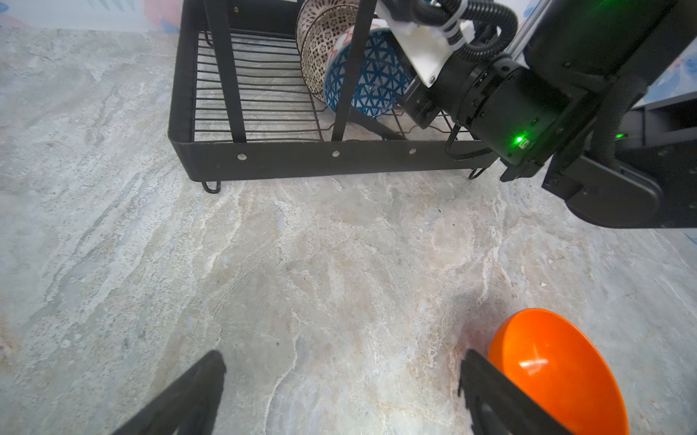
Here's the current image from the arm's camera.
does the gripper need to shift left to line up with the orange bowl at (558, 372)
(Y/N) N
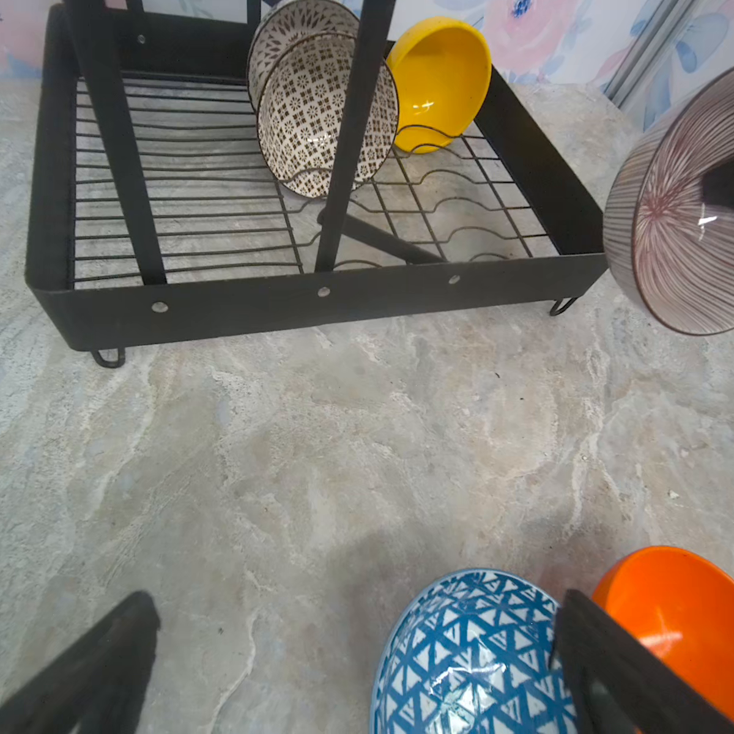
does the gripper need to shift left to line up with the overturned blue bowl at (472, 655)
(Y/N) N
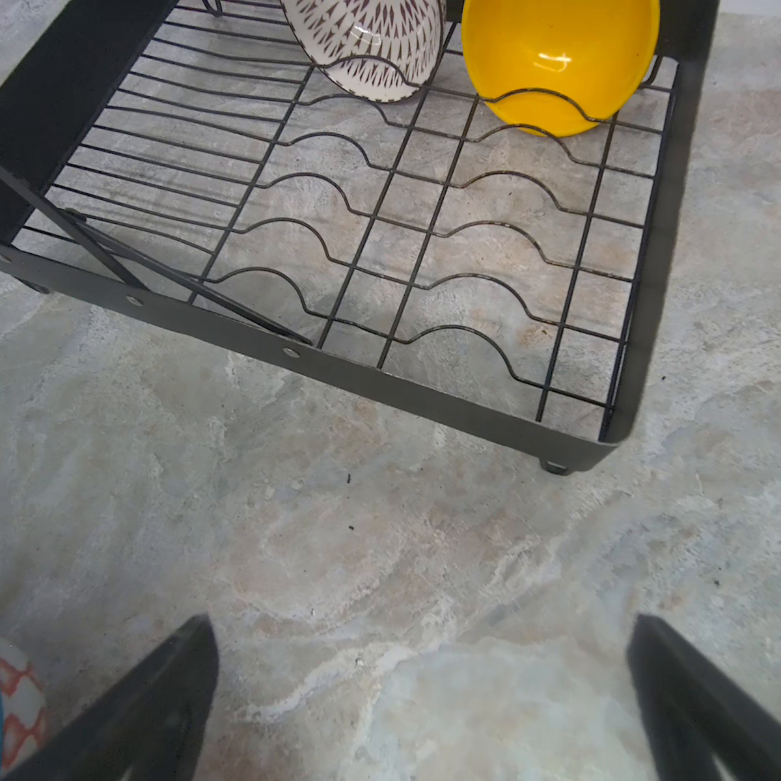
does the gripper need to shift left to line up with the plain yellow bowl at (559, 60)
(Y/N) N
